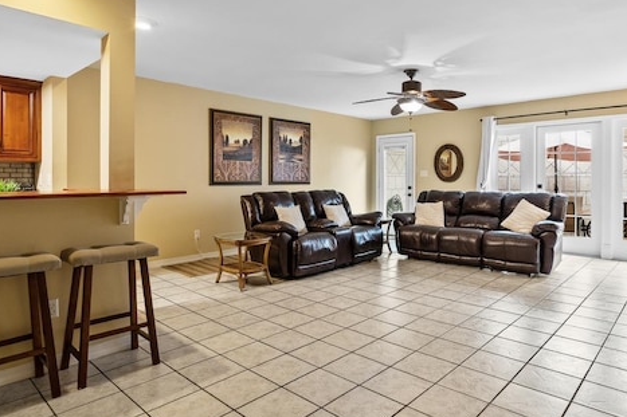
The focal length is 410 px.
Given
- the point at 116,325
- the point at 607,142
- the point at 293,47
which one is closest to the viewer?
the point at 116,325

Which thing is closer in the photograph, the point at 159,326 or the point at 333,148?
the point at 159,326

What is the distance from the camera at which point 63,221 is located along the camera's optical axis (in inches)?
108

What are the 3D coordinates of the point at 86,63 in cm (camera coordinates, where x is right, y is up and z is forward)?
(-194, 126, 360)

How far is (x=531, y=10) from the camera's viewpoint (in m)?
2.98

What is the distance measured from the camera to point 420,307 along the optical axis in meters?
3.77

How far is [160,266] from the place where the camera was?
5589mm

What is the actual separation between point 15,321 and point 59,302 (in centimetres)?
24

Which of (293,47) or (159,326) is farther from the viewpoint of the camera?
(293,47)

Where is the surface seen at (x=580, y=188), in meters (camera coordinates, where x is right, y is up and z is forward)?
(4.02, 0.31, 5.97)

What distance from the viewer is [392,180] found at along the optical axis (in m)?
8.53

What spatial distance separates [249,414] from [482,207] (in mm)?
4798

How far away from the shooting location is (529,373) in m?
2.49

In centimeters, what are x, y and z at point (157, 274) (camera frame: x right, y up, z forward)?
(-188, -79, 521)

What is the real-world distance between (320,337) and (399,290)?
4.94 ft

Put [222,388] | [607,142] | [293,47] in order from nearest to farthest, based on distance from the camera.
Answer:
[222,388] < [293,47] < [607,142]

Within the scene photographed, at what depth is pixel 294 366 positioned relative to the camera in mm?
2673

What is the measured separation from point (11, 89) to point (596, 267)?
708cm

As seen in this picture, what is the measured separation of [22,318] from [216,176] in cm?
369

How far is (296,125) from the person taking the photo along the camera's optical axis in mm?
7199

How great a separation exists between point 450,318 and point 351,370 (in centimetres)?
127

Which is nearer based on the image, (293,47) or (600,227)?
(293,47)

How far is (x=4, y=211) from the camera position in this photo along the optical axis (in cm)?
252
